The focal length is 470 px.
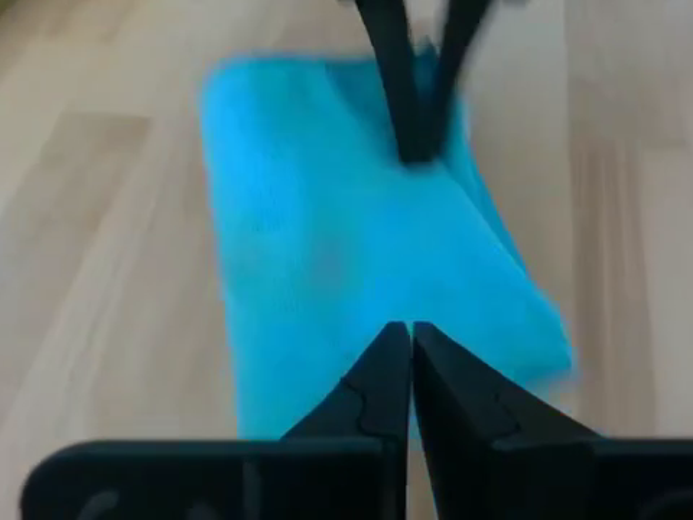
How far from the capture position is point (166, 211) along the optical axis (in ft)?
0.654

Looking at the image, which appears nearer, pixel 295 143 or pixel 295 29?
pixel 295 143

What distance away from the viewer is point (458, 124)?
0.614 feet

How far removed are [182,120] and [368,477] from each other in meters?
0.222

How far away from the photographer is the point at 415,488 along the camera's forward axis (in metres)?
0.138

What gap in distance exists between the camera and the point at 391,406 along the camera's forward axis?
0.217 feet

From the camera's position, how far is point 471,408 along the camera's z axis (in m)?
0.066

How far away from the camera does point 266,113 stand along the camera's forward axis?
0.614ft

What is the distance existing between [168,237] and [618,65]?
0.721ft

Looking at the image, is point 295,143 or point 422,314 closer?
point 422,314

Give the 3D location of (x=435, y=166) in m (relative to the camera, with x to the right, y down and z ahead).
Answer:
(0.033, -0.035, 0.174)

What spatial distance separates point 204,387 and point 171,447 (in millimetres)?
133

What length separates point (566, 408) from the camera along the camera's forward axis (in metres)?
0.145

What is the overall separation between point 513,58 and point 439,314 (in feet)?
0.498

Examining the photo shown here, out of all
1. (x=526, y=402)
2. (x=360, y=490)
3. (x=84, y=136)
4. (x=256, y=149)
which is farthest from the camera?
(x=84, y=136)

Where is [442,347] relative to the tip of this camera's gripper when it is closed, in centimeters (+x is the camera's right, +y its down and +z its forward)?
(0.3, -0.3, -2.0)

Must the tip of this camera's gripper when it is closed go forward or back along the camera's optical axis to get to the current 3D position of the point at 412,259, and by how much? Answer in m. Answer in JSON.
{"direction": "forward", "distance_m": 0.045}

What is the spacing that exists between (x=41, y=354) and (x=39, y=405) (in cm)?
1.9

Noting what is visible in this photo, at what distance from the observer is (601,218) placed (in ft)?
0.579

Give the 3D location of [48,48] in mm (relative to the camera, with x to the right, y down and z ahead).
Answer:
(-164, -116, 263)

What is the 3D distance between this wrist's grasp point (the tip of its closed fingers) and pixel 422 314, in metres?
0.034

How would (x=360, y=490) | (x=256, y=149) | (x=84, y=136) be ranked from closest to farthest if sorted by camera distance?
(x=360, y=490), (x=256, y=149), (x=84, y=136)

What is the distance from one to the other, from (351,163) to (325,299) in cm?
5.7

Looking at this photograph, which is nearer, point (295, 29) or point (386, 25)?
point (386, 25)

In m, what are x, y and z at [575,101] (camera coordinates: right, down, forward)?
(0.104, -0.072, 0.207)

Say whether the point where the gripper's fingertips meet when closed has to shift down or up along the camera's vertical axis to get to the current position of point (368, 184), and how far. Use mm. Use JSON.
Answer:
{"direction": "up", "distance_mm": 48}

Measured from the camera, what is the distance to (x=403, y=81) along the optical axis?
0.534 feet
